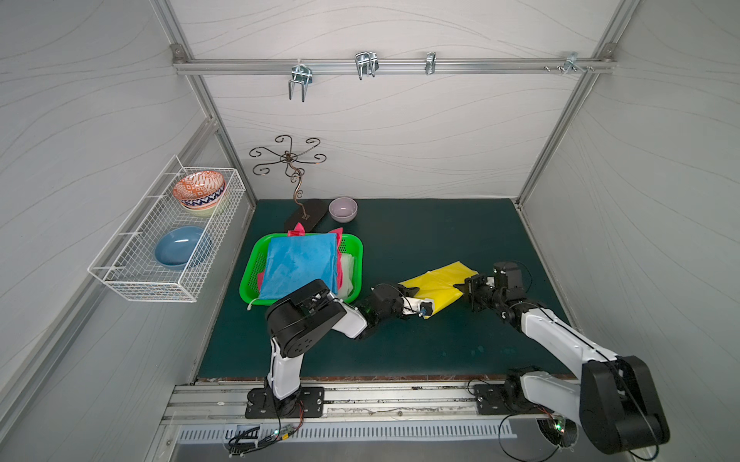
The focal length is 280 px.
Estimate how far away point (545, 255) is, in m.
1.116
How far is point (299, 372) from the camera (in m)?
0.618
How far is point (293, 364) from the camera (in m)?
0.571
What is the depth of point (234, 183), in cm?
77.0
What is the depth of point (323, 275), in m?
0.900
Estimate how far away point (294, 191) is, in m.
1.026
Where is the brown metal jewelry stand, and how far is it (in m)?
(295, 173), 0.985 m
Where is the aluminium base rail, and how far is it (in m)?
(403, 403), 0.762 m
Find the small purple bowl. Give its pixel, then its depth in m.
(343, 210), 1.161 m
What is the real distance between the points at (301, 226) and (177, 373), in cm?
55.2
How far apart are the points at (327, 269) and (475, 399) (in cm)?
56.2
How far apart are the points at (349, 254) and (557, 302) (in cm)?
72.3
